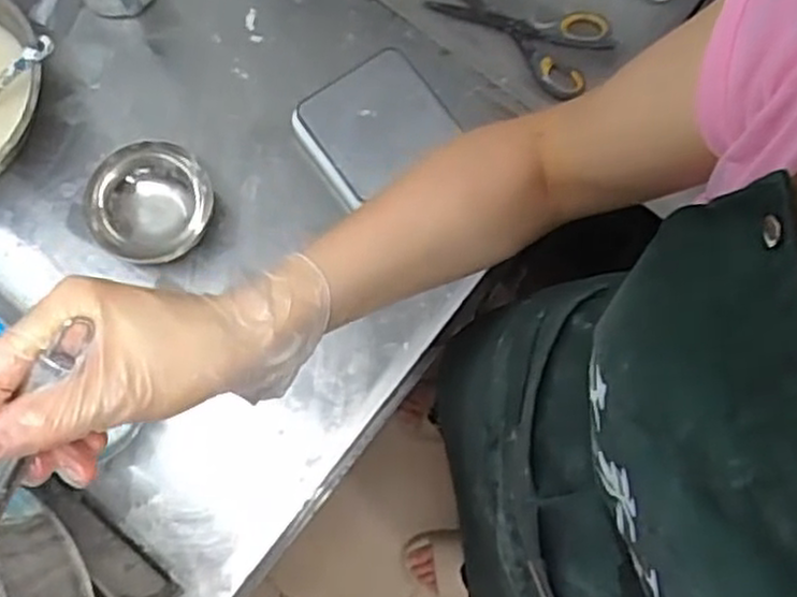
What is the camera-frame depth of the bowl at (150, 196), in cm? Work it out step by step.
Edges: (84, 202), (215, 202)
Actual size across the view ≈ 12.1 cm
Size in pixels = 215 - 84 = 131 px
Focal length ≈ 800 px
Distance = focal length * actual size / size in pixels = 800 * 12.1 / 131 = 73.9 cm
